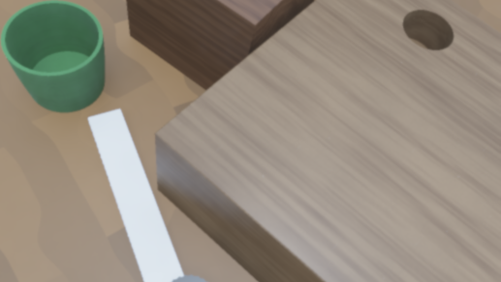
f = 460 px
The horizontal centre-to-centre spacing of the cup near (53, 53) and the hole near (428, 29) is 19 cm.
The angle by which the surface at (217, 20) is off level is 90°.
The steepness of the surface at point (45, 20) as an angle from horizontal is 86°.
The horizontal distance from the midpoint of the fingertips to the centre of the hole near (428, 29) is 19 cm.
